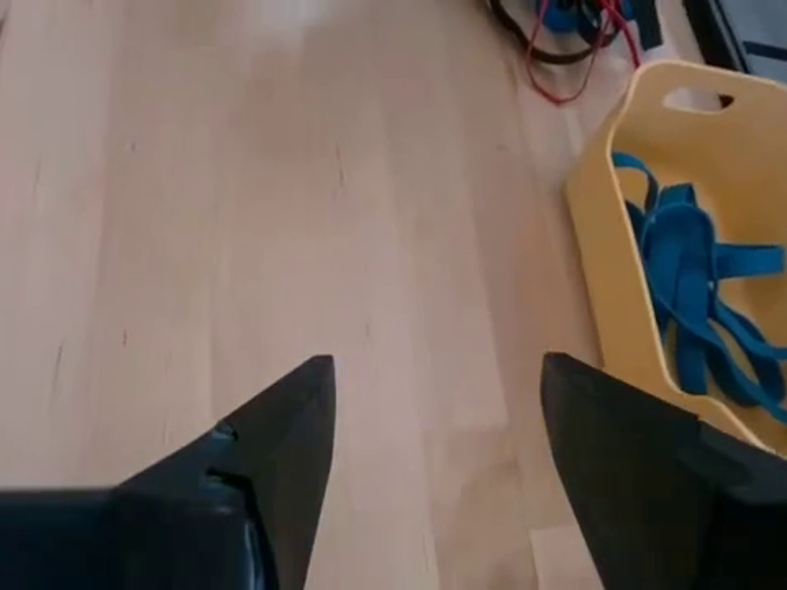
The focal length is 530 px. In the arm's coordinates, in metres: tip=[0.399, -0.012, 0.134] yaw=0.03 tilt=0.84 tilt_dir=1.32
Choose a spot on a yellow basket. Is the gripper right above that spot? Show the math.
Yellow basket: at (776, 148)
Going straight down, the gripper lands at: (313, 464)
Error right in the image ≈ 0.258 m
Error up in the image ≈ 0.183 m
Image right, in the arm's axes = (cos(yaw), sin(yaw)) = (cos(0.03), sin(0.03)) = (1.000, 0.030)
Image up, in the arm's axes = (-sin(yaw), cos(yaw)) = (-0.030, 1.000)
Move = error right · image right + error up · image up = 0.258 · (1.000, 0.030) + 0.183 · (-0.030, 1.000) = (0.253, 0.191) m
New position = tip + move = (0.399, -0.012) + (0.253, 0.191) = (0.652, 0.179) m
Distance to move = √(0.253² + 0.191²) = 0.317 m
Lined up (within 0.02 m)? 0.317 ≥ 0.02, so no
